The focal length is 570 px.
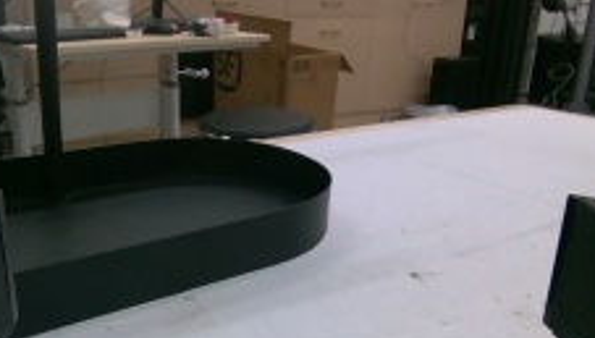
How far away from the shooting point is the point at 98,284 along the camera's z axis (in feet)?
0.762

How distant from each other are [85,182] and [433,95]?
338.3cm

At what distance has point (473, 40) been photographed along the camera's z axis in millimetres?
3725

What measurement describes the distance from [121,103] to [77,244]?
1.800m

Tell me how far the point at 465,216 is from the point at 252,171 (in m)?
0.146

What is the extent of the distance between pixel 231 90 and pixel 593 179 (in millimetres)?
2292

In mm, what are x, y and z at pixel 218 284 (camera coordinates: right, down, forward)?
(-39, 56, 274)

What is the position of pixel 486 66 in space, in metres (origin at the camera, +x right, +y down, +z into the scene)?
(0.485, -0.266, 1.571)

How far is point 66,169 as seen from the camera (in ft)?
1.194

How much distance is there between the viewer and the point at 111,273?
0.769 ft

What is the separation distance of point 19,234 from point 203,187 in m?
0.134

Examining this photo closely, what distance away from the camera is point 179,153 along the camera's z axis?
16.20 inches

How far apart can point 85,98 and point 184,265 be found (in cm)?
178.9

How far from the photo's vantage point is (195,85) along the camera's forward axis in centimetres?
271.1

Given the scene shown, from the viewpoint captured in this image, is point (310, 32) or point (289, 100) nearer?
point (289, 100)

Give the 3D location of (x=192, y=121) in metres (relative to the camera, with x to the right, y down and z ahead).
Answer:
(-0.521, -0.231, 2.767)

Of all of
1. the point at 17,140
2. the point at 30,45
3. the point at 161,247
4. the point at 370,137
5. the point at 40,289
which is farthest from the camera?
the point at 17,140

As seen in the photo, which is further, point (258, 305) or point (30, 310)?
point (258, 305)

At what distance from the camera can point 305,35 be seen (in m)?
3.053

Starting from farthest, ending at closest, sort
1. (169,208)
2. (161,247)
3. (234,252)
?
1. (169,208)
2. (234,252)
3. (161,247)

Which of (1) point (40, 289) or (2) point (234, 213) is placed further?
(2) point (234, 213)

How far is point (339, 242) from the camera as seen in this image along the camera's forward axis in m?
0.331

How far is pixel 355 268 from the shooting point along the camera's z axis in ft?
0.986
